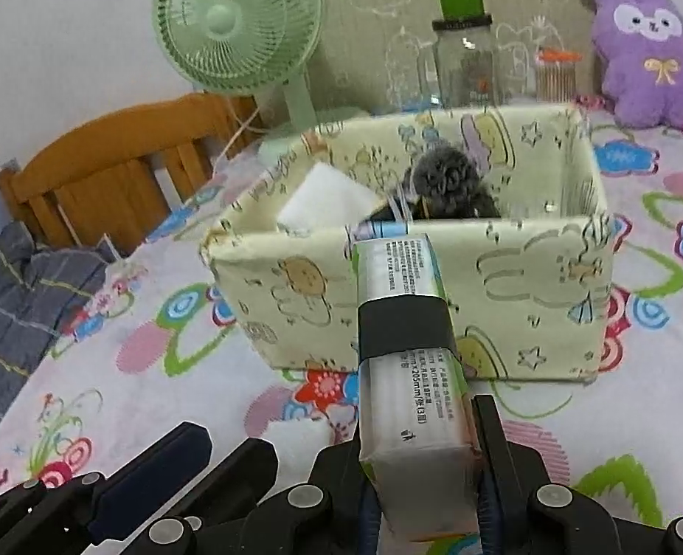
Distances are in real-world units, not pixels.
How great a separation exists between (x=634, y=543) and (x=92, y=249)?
1152mm

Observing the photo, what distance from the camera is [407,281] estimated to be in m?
0.113

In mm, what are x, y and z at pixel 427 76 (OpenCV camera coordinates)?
(119, -303, 627)

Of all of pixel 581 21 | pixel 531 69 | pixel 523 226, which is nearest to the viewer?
pixel 523 226

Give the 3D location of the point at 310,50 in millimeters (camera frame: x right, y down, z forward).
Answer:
(-45, -260, 478)

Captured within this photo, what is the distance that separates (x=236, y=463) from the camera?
126mm

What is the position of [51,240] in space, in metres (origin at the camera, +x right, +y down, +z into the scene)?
(-0.870, -0.115, 1.146)

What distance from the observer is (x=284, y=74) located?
1.640ft

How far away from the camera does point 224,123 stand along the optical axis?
2.418 ft

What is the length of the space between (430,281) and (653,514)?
145 millimetres

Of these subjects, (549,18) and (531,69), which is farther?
(531,69)

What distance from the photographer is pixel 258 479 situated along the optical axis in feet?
0.437

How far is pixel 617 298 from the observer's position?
0.238 m

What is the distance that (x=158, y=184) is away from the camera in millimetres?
917

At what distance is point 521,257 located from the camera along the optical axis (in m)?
0.166

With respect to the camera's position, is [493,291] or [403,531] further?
[493,291]

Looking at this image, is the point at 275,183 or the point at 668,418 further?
the point at 275,183

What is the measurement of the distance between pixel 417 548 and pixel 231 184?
0.512 m

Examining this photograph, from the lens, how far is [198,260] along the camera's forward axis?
43.4 cm

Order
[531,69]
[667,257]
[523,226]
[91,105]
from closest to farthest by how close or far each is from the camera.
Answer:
[523,226] < [667,257] < [531,69] < [91,105]

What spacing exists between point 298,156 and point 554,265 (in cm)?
19.9

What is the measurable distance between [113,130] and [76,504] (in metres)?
0.904

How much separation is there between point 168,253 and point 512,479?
1.499 ft
